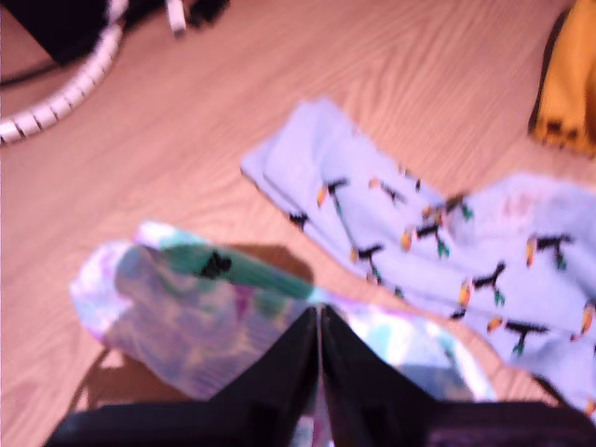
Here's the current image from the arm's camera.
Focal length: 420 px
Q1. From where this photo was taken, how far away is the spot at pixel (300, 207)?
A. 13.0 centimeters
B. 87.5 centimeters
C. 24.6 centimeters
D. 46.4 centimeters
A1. C

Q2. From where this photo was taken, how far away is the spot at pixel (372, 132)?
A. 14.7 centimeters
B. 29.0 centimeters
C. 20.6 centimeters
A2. B

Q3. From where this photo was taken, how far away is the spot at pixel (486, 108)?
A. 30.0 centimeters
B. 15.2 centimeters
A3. A

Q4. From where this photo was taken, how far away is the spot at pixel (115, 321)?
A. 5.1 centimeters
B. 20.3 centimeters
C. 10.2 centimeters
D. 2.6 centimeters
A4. B

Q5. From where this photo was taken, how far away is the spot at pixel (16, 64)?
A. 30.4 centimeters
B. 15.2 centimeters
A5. A

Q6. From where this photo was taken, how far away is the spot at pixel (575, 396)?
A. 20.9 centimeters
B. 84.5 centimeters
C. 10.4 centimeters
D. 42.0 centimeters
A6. A

